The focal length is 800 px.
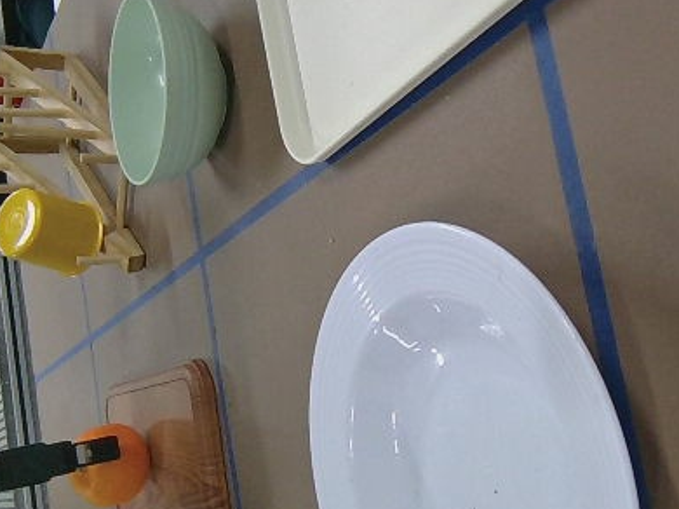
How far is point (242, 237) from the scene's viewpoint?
0.586 meters

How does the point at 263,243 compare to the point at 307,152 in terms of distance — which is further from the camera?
the point at 263,243

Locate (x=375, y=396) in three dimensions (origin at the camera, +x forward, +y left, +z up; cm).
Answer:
(40.3, -1.8, -7.2)

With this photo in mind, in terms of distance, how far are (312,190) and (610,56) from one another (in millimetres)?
235

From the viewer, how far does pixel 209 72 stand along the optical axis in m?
0.559

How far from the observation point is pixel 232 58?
0.582m

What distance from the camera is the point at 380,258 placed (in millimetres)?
364

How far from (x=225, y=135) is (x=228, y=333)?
0.149 meters

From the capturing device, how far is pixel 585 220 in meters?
0.303

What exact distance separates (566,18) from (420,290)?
4.94 inches

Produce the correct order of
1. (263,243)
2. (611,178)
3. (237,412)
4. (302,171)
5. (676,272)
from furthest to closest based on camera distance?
(237,412) > (263,243) > (302,171) > (611,178) > (676,272)

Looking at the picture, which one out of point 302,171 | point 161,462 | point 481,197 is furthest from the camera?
point 161,462

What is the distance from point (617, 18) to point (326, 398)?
0.774 feet

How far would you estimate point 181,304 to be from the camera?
708mm

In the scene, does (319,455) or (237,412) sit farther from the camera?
(237,412)

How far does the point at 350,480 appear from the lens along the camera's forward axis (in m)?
0.411

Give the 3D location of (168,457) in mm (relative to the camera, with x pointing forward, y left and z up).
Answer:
(717, 151, -179)

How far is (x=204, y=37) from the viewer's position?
0.569m

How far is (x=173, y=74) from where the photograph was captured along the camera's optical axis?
0.536 metres

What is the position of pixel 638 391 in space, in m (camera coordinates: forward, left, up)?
(0.284, -0.109, -0.050)

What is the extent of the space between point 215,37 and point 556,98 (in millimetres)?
355

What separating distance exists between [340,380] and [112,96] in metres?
0.346
